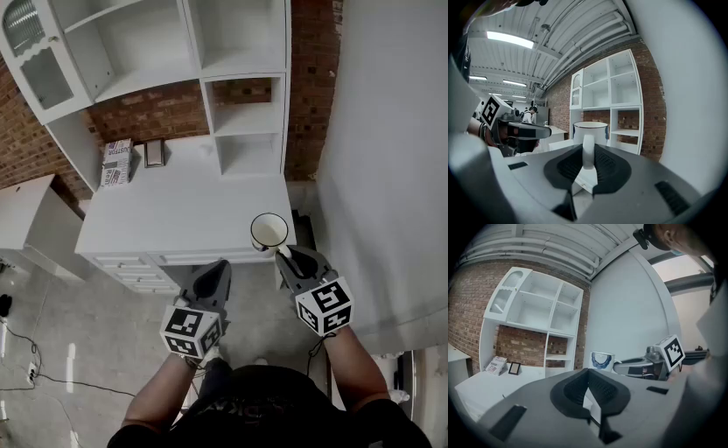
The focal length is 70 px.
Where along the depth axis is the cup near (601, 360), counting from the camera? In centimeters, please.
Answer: around 16.4 cm
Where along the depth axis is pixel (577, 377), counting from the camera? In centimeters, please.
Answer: around 7.2 cm
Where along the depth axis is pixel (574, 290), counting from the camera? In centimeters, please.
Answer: around 80.9 cm
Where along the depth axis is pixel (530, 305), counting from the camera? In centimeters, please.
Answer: around 63.8 cm
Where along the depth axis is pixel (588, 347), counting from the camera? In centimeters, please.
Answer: around 105.7 cm
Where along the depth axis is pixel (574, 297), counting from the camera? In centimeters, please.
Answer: around 95.1 cm
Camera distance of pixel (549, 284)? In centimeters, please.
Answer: around 68.0 cm
